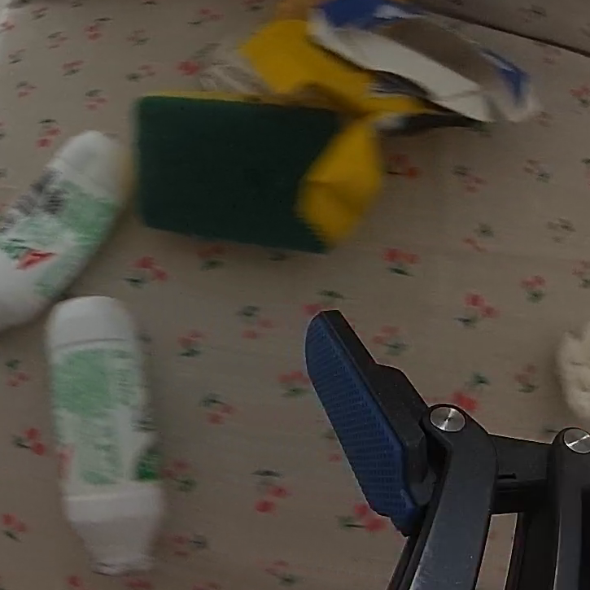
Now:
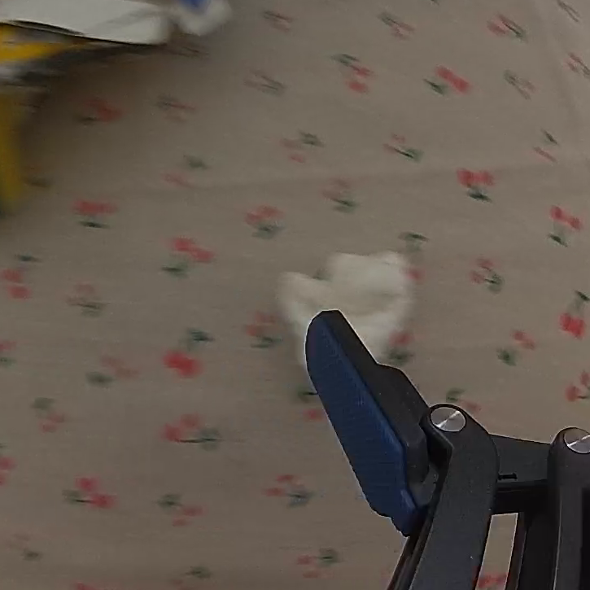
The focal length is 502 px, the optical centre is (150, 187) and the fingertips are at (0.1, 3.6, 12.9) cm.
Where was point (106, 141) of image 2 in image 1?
[409, 197]
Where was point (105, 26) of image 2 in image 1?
[452, 97]
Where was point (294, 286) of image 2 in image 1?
[566, 344]
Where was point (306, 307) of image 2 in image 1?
[570, 359]
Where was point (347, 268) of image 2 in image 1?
out of view
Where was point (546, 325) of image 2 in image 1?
out of view
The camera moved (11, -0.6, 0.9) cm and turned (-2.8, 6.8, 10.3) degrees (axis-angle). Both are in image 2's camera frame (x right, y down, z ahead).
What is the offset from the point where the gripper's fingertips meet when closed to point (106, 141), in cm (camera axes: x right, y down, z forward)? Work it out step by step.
Same point in image 1: (409, 197)
Lens distortion: too large to triangulate
Estimated depth ~ 21.1 cm
Right of the camera = (x - centre x) * depth / focal length = (106 - 150) * 21.1 / 502 = -1.8 cm
Down from the camera = (y - centre y) * depth / focal length = (141 - 187) * 21.1 / 502 = -1.9 cm
Offset = (right, down, depth) - fingertips = (-1.8, -1.9, 21.1) - (0.1, 3.6, 12.9) = (-1.9, -5.5, 8.2) cm
Would closing now pinch that exact spot? no
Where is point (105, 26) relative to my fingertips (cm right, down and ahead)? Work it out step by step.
Same point in image 1: (452, 97)
Lens distortion: too large to triangulate
Estimated depth ~ 17.9 cm
Right of the camera ~ -1.7 cm
Down from the camera ~ -6.0 cm
Offset = (right, down, depth) - fingertips = (-1.7, -6.0, 17.9) - (0.1, 3.6, 12.9) = (-1.8, -9.6, 5.0) cm
Would closing now pinch that exact spot? no
